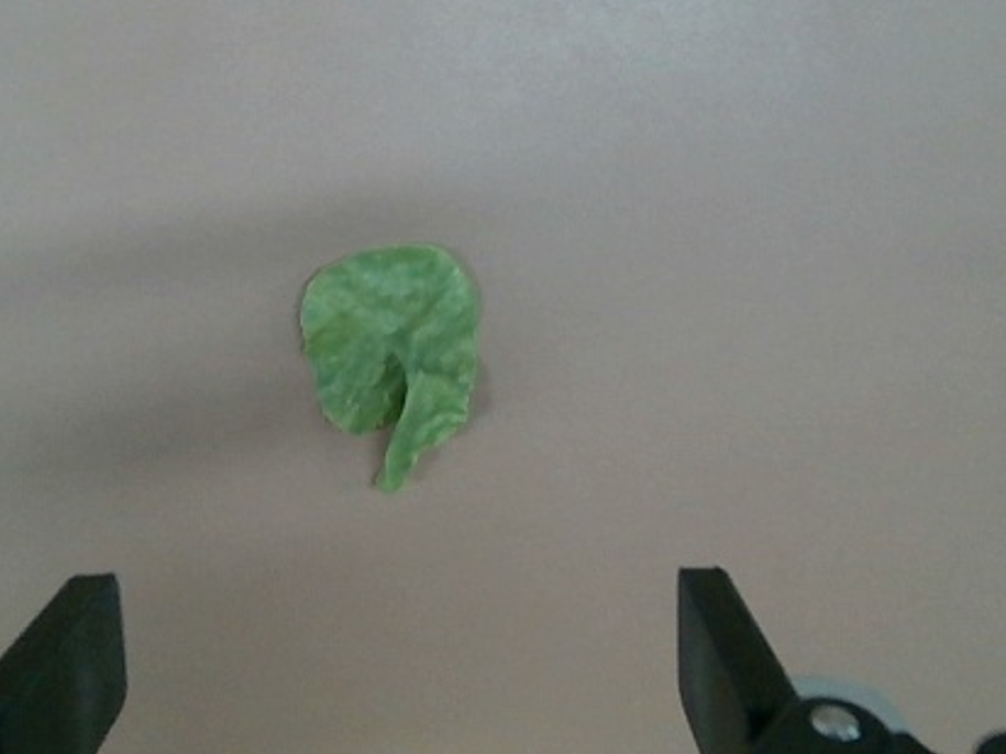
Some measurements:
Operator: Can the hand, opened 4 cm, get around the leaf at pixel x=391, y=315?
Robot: No
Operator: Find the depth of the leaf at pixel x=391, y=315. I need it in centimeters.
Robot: 54.2 cm
